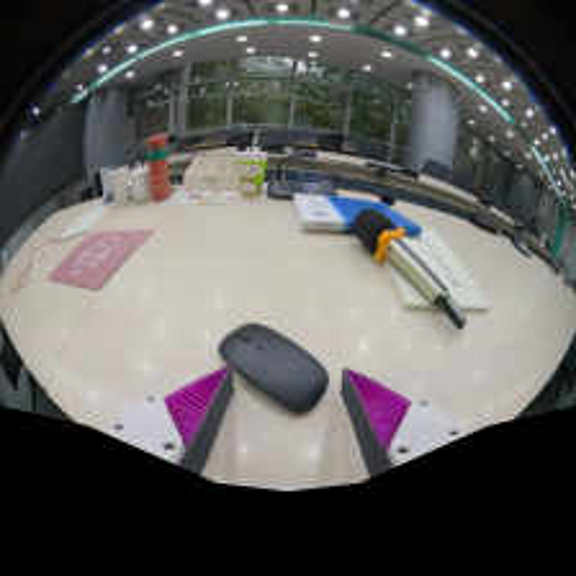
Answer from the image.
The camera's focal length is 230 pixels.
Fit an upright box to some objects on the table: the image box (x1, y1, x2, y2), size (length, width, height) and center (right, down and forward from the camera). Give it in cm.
black computer mouse: [219, 324, 329, 411], [10.4, 5.1, 2.5], [-1.4, 7.3, 20.0] cm

